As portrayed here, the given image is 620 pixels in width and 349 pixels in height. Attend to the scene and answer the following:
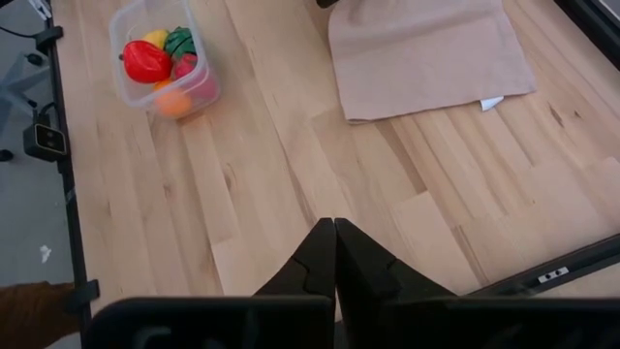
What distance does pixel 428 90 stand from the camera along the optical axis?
0.40m

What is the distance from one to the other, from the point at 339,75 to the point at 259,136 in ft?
0.46

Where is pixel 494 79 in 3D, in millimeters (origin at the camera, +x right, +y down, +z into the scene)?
(229, -118, 381)

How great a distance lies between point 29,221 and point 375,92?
1.98 meters

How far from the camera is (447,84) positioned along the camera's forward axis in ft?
1.29

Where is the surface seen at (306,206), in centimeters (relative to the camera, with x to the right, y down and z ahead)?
(-0.1, 3.9, 39.8)

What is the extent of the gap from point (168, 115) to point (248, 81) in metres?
0.13

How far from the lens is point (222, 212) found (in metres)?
0.42

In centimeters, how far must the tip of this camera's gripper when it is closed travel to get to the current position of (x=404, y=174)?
29.4

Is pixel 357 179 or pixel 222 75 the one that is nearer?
pixel 357 179

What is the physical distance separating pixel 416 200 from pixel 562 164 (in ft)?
0.54

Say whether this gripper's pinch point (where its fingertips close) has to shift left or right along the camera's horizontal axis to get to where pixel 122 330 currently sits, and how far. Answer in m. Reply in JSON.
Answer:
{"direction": "left", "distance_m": 0.031}

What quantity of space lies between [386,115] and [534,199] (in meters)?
0.19

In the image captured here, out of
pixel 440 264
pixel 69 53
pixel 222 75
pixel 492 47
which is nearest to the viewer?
pixel 440 264

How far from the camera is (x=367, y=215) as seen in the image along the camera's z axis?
37.9cm

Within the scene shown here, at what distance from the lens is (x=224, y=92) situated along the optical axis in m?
0.47

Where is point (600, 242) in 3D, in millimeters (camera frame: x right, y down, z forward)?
(300, 68, 319)

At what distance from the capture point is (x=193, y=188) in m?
0.44

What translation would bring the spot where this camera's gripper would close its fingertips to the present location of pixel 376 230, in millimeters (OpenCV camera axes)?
(71, 45, 264)

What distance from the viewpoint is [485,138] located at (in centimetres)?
37.2

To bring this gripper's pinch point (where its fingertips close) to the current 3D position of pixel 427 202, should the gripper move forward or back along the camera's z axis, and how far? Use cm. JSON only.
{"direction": "forward", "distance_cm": 25.9}

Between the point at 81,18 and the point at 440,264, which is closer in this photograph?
the point at 440,264

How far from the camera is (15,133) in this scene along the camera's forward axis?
5.894ft

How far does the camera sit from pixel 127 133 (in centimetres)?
49.1

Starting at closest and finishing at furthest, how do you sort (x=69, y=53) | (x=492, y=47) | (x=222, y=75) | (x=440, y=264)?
(x=440, y=264) < (x=492, y=47) < (x=222, y=75) < (x=69, y=53)

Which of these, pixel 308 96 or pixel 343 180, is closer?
pixel 343 180

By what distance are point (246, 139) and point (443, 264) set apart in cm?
29.5
